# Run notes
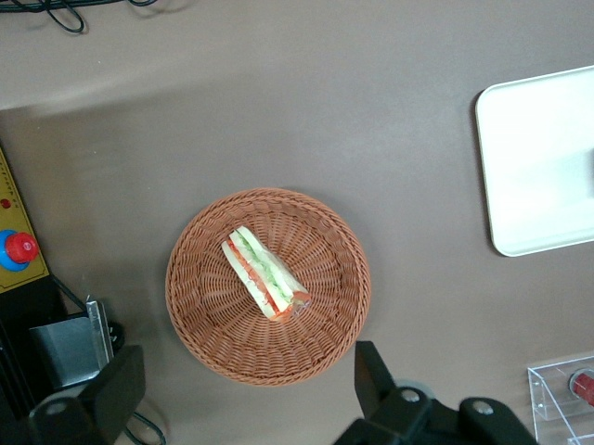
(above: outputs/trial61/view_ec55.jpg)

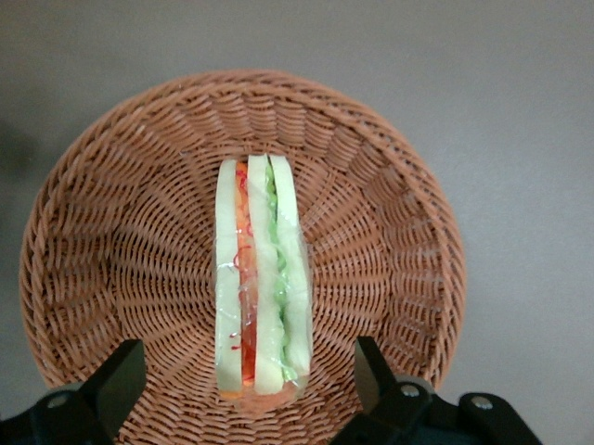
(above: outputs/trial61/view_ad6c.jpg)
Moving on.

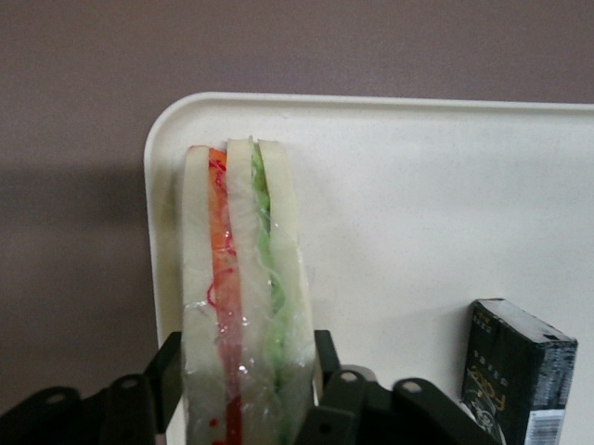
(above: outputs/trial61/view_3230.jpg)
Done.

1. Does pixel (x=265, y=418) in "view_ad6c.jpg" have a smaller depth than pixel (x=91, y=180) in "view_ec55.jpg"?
Yep
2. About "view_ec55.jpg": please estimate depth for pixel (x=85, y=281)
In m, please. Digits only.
0.565
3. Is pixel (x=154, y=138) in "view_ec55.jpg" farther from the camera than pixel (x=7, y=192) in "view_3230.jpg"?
Yep
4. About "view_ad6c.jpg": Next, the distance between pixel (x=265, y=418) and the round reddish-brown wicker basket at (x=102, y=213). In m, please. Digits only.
0.202
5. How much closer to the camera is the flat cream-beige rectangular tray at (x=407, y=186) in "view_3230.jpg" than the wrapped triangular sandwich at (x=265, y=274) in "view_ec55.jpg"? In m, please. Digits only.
0.268
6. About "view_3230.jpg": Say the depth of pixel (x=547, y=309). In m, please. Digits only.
0.229
